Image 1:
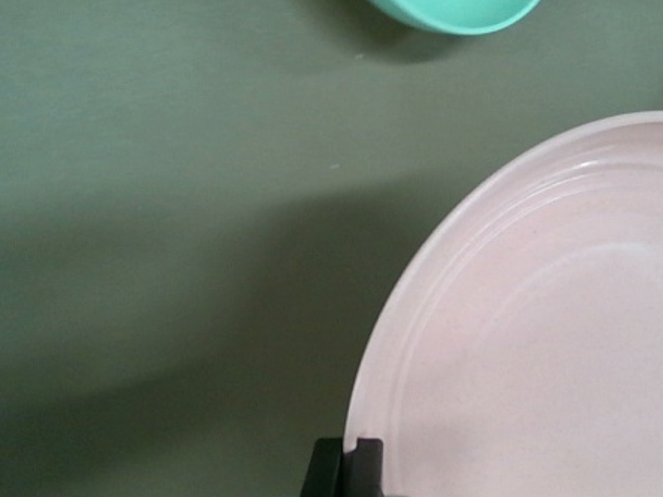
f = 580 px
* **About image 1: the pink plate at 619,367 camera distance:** 182 millimetres
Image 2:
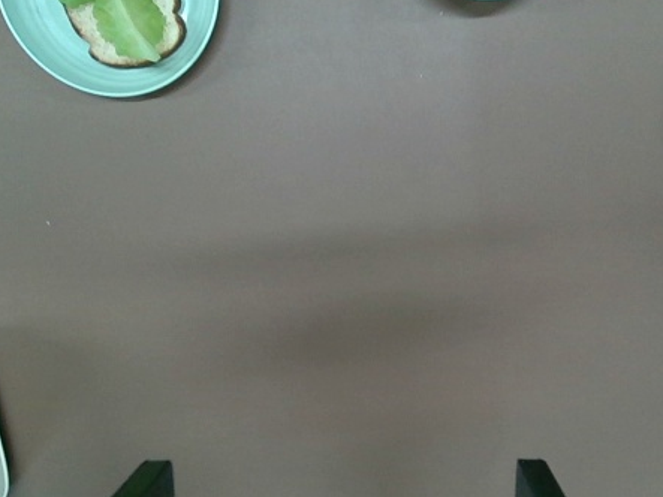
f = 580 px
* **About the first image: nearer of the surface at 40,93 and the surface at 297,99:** the surface at 40,93
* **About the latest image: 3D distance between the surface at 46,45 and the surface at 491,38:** 421 millimetres
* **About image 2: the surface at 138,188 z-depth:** 603 millimetres
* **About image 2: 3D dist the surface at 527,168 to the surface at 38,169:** 492 millimetres
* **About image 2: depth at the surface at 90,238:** 617 millimetres
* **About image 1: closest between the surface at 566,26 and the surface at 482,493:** the surface at 482,493
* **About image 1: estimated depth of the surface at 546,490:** 183 millimetres
